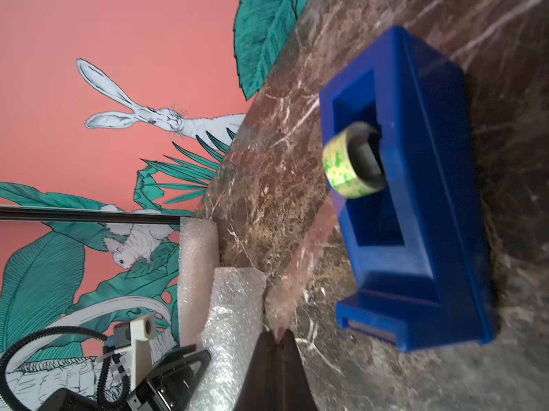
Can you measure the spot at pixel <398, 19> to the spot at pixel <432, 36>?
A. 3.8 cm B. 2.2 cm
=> A. 3.8 cm
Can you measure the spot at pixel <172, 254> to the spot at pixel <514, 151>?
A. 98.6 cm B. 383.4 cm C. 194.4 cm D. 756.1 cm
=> A. 98.6 cm
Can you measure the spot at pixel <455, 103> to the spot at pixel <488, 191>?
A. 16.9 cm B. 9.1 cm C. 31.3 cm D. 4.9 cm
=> D. 4.9 cm
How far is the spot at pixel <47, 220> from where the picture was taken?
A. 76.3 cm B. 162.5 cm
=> A. 76.3 cm
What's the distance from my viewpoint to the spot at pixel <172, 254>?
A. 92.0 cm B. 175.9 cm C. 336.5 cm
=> A. 92.0 cm
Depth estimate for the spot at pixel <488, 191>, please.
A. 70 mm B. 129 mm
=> B. 129 mm
